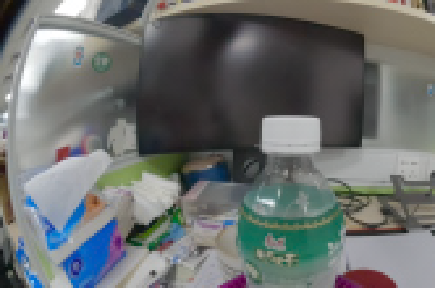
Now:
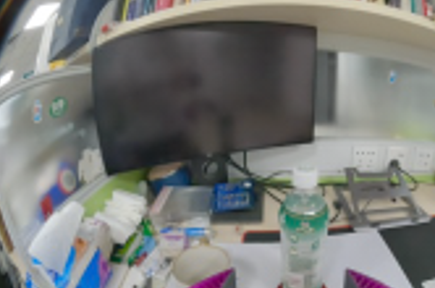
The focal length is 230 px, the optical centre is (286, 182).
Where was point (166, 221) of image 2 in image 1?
[200, 212]
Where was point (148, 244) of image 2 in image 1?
[176, 232]
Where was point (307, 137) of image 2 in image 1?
[355, 141]
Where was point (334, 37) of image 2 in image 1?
[378, 48]
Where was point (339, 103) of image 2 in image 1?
[382, 112]
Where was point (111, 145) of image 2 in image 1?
[149, 122]
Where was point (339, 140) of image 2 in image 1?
[383, 149]
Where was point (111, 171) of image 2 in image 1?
[143, 152]
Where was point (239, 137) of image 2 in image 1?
hidden
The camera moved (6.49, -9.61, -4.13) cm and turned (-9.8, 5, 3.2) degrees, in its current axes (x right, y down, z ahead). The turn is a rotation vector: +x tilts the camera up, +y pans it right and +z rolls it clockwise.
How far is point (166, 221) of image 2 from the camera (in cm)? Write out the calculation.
Match in image 1: (200, 212)
Lens distortion: too large to triangulate
Depth ≈ 48.5 cm
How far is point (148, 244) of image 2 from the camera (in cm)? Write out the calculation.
Match in image 1: (176, 232)
Lens distortion: too large to triangulate
Depth ≈ 42.5 cm
